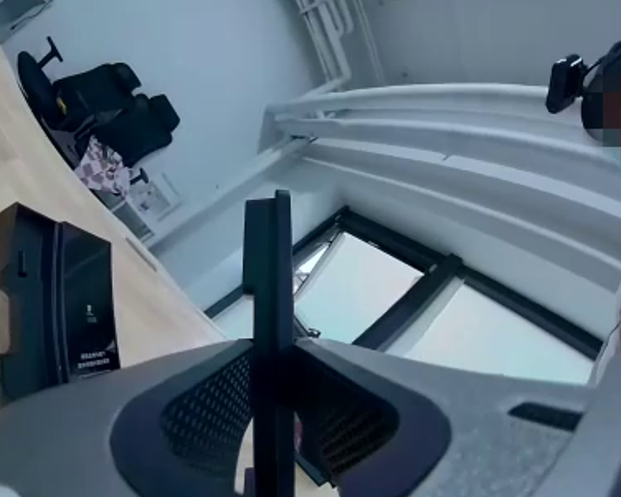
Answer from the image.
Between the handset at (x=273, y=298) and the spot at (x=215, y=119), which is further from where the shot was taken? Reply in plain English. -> The spot at (x=215, y=119), I'd say.
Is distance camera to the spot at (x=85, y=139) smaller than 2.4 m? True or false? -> True
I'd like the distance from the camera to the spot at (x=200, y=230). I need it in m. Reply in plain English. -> The spot at (x=200, y=230) sits about 2.07 m away.
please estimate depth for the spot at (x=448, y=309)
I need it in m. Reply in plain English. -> About 1.20 m from the camera.
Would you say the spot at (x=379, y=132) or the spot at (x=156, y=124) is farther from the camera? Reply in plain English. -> Farther: the spot at (x=156, y=124)
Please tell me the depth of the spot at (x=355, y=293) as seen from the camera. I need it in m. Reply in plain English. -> Around 1.69 m.
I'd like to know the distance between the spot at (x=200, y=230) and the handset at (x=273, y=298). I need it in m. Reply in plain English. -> My estimate is 2.20 m.
